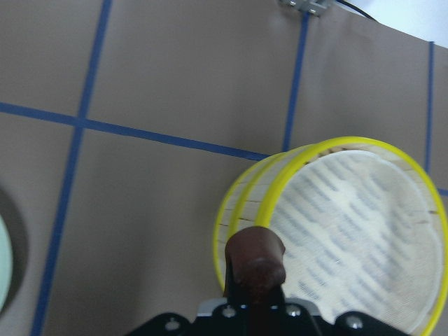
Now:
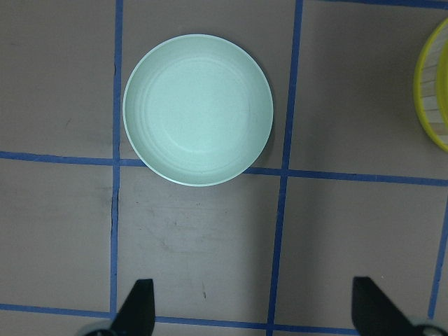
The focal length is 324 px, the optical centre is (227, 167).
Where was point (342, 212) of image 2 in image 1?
out of view
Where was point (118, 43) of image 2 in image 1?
out of view
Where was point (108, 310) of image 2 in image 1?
out of view
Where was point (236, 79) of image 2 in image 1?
out of view
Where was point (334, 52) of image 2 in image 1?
[119, 195]
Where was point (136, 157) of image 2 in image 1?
out of view
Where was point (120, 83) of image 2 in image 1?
out of view
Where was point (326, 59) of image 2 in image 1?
[108, 203]
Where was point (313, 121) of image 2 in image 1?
[84, 284]
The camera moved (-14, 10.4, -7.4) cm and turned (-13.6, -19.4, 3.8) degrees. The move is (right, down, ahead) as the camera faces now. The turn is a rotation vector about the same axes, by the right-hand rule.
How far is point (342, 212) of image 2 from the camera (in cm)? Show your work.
In image 1: out of view, so can't triangulate
Estimated depth ~ 47.1 cm
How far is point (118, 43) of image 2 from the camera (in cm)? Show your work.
In image 1: out of view, so can't triangulate
Estimated depth ~ 44.5 cm
